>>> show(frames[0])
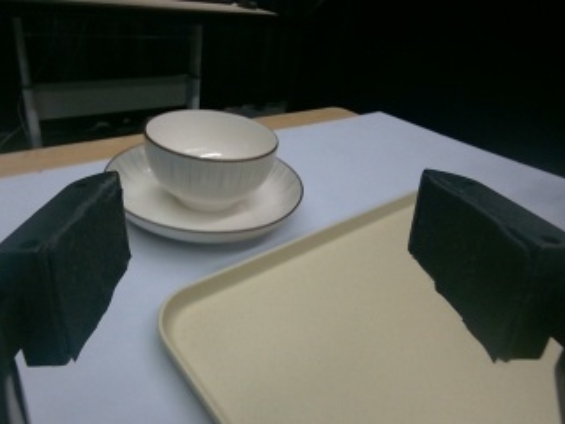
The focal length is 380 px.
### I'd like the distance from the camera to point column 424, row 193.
10.6 centimeters

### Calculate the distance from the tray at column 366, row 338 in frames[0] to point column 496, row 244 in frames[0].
19.0 centimeters

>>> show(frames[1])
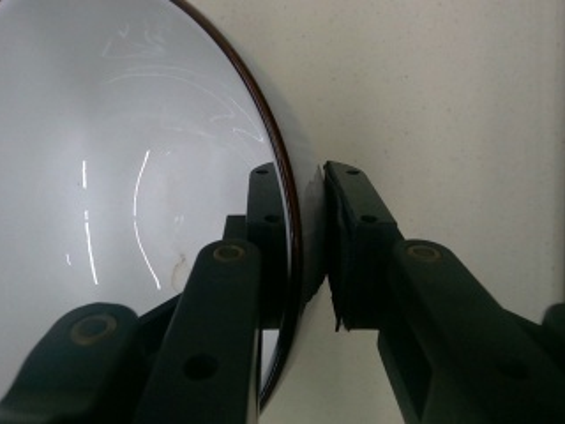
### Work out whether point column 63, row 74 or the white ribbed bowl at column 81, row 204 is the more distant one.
the white ribbed bowl at column 81, row 204

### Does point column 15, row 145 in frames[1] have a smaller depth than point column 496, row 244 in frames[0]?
no

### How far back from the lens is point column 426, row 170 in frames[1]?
14.3 centimeters

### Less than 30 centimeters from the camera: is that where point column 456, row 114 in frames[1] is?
yes

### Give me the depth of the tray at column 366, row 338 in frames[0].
25.6 centimeters

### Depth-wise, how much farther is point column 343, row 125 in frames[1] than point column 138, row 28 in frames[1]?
3.3 centimeters

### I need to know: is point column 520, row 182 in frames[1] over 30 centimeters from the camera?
no

